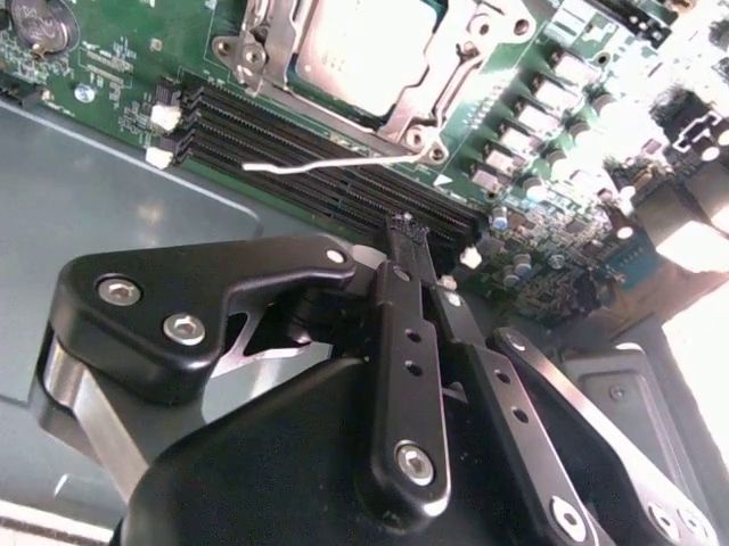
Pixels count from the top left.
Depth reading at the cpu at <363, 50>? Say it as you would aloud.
Six inches
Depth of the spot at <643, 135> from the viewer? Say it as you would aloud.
Seven inches
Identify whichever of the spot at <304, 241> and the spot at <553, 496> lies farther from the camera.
The spot at <304, 241>
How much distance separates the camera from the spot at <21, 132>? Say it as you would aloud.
Seven inches
